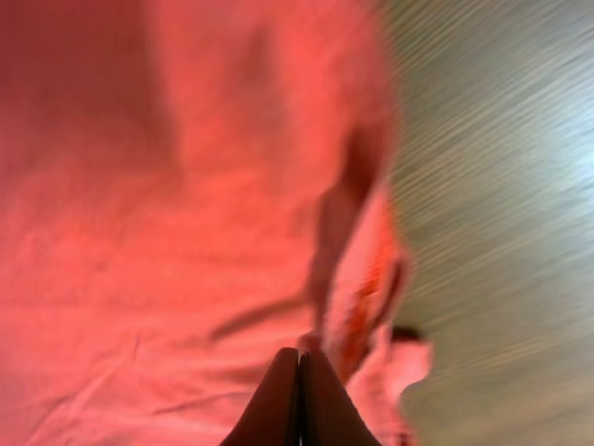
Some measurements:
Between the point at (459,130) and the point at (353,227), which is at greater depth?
the point at (353,227)
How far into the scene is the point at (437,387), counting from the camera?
21.2 cm
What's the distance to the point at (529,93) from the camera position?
13.4 cm
